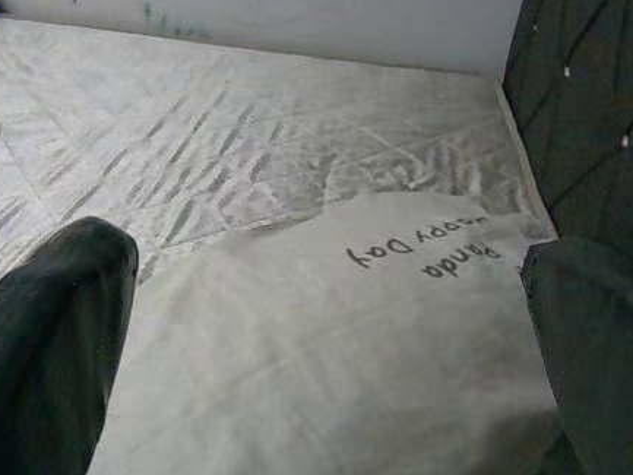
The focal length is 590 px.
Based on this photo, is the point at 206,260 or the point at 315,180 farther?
the point at 315,180

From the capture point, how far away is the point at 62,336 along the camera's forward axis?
0.068 meters

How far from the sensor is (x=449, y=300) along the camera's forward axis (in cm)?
44.7

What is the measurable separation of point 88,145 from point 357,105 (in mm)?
509

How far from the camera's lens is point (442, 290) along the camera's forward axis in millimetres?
454

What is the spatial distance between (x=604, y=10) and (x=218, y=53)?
0.831 m

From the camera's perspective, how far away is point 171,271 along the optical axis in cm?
47.7

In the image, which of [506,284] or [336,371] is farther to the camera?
[506,284]

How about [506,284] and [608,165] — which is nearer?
[506,284]

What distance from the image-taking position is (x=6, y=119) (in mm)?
985

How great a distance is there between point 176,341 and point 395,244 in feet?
0.655

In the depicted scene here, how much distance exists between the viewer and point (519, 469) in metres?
0.411

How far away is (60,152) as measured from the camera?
2.971 ft

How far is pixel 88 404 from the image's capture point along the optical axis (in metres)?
0.079

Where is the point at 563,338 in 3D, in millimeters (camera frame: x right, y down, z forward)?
(38, 16, 94)

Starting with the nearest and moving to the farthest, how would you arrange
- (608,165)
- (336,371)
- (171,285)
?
(336,371)
(171,285)
(608,165)

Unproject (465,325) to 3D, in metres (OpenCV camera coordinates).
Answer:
(0.106, 0.063, 0.435)

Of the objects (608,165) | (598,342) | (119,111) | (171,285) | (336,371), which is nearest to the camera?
(598,342)

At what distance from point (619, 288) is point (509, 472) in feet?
1.192

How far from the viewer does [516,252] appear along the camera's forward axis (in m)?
0.516

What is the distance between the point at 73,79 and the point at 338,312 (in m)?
0.954

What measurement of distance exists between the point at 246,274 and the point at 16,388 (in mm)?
403

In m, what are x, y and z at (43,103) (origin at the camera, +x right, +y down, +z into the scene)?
(-0.496, -0.244, 1.046)
